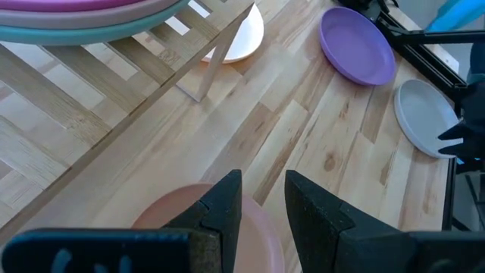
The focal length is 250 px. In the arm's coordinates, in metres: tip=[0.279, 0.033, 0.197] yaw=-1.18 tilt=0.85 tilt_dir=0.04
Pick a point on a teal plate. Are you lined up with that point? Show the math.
Teal plate: at (42, 37)
Going straight down, the gripper lands at: (187, 226)
Error right in the picture ≈ -0.106 m
Error up in the picture ≈ 0.062 m
Picture right, in the arm's axes = (cos(yaw), sin(yaw)) = (cos(-1.18), sin(-1.18)) = (0.381, -0.925)
Picture up, in the arm's axes = (-sin(yaw), cos(yaw)) = (0.925, 0.381)
Move = error right × picture right + error up × picture up = -0.106 × (0.381, -0.925) + 0.062 × (0.925, 0.381) = (0.017, 0.122) m
Target = tip + move = (0.279, 0.033) + (0.017, 0.122) = (0.296, 0.155) m
Distance to move = √(0.017² + 0.122²) = 0.123 m
Lined up (within 0.02 m)? 0.123 ≥ 0.02, so no
